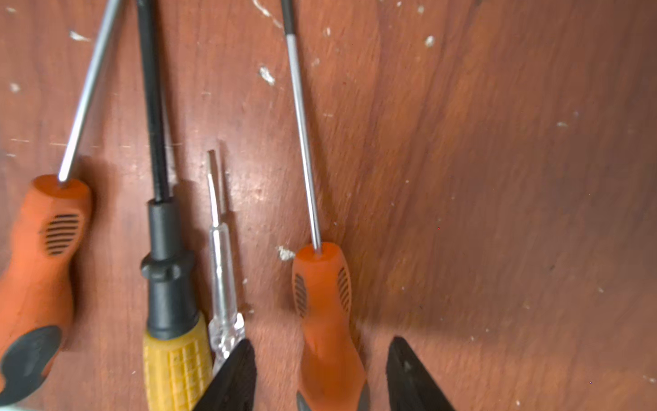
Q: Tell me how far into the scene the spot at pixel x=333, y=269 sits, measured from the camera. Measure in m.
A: Looks like 0.098 meters.
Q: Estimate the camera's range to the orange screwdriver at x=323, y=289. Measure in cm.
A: 9.8 centimeters from the camera.
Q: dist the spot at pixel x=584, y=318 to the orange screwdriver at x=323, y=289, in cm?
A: About 9.4 centimeters.
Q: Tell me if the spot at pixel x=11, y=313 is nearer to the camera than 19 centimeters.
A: Yes
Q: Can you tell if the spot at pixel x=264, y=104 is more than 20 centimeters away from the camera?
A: No
